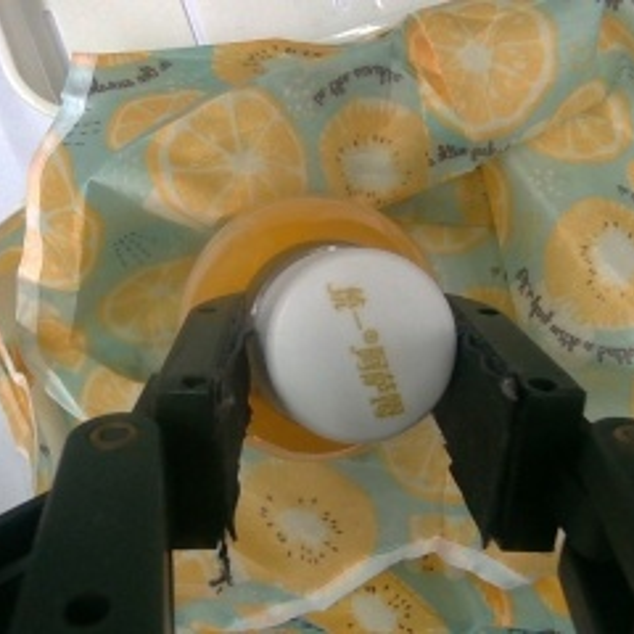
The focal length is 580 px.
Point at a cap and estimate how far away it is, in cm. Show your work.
Location: (352, 315)
Edges: (257, 344), (455, 344)
Size in the image = 455 - 257 = 198 px
Real size ≈ 3.1 cm
Depth = focal length × real size / size in the image = 580 × 3.1 / 198 = 9.1 cm
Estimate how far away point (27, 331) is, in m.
0.21
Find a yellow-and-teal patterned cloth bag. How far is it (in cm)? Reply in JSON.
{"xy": [579, 157], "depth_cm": 20.7}
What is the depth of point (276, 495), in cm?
18.6
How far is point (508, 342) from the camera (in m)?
0.09
